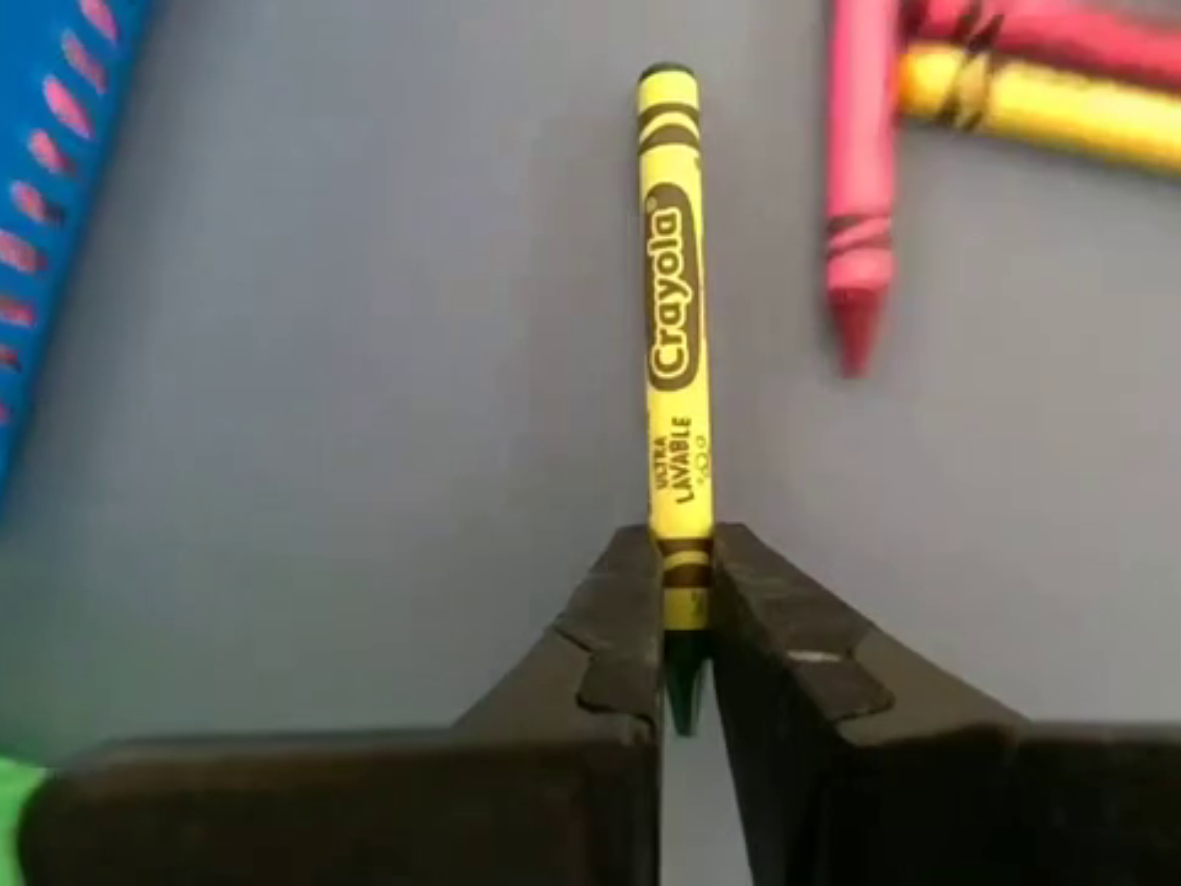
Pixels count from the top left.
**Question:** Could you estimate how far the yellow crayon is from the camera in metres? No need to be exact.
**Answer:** about 0.10 meters

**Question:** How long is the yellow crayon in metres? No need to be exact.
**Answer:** about 0.09 meters

